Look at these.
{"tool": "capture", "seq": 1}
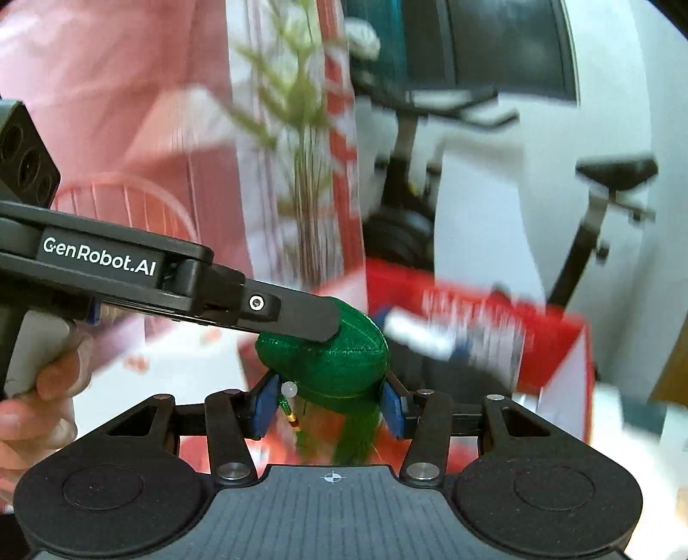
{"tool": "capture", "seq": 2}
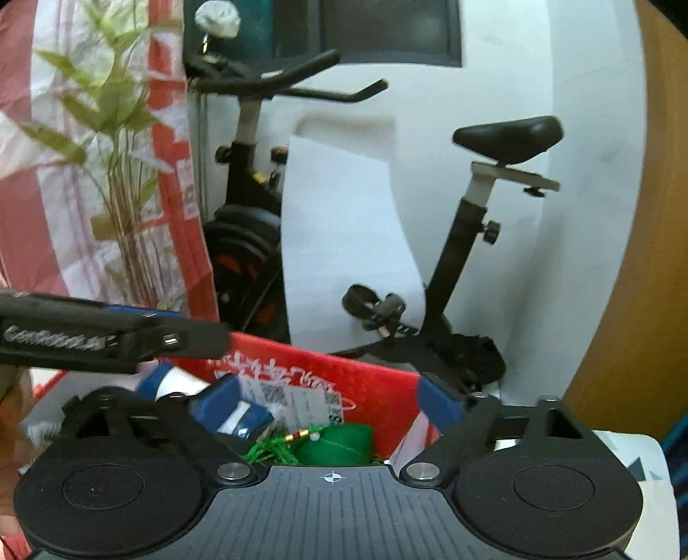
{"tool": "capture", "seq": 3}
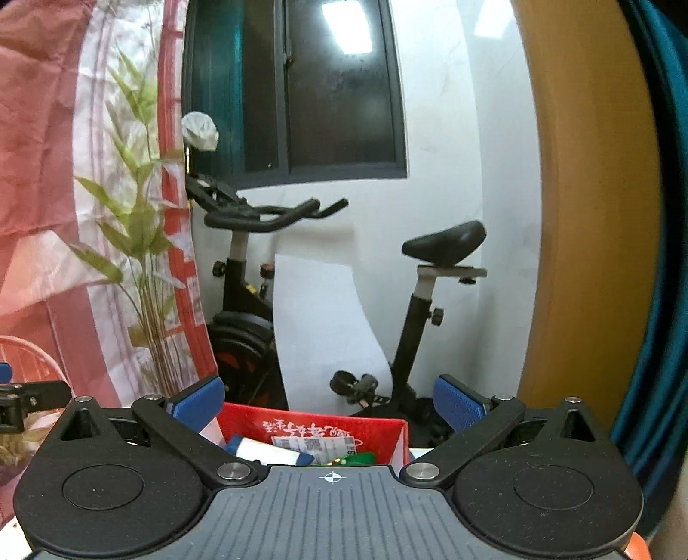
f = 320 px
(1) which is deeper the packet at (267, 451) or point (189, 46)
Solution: point (189, 46)
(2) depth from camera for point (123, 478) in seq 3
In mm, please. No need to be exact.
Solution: 49
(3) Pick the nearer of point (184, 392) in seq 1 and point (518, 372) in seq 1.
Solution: point (518, 372) in seq 1
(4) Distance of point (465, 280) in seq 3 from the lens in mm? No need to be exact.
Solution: 860
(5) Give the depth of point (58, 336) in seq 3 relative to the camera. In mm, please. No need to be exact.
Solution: 443
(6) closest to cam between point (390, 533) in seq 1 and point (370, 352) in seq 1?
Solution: point (390, 533) in seq 1
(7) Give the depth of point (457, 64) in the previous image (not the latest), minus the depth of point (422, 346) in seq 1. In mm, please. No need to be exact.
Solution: 341
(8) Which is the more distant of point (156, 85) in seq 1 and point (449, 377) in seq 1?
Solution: point (156, 85) in seq 1
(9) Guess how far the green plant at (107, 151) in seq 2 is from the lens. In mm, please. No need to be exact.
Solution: 460
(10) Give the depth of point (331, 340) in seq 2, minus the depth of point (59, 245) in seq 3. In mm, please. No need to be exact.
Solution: 311
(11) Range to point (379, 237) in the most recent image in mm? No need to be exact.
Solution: 1152
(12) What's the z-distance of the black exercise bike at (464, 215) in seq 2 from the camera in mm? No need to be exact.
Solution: 637
